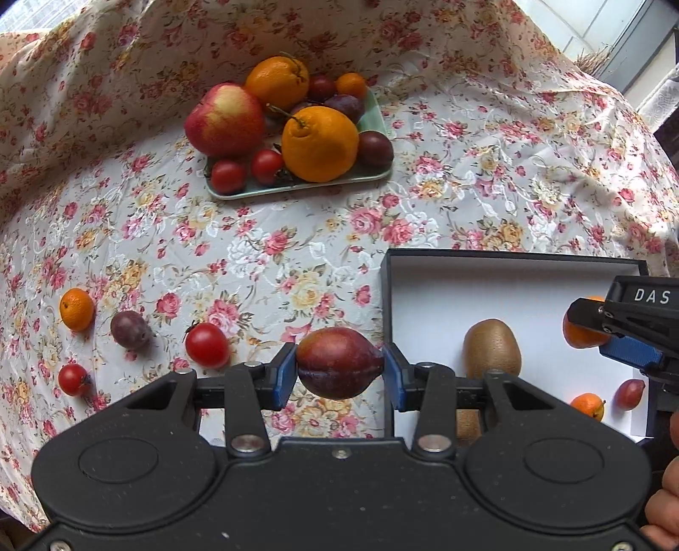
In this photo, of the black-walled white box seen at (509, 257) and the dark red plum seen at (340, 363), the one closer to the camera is the dark red plum.
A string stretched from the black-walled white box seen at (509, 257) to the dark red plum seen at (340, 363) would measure 7 in.
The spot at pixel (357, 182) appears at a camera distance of 11 in.
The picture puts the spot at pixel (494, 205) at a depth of 11 in.
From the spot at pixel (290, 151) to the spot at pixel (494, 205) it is 8 in.
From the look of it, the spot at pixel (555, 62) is 14 in from the camera.
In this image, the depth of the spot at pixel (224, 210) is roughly 11 in.
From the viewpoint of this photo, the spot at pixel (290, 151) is 10 in away.
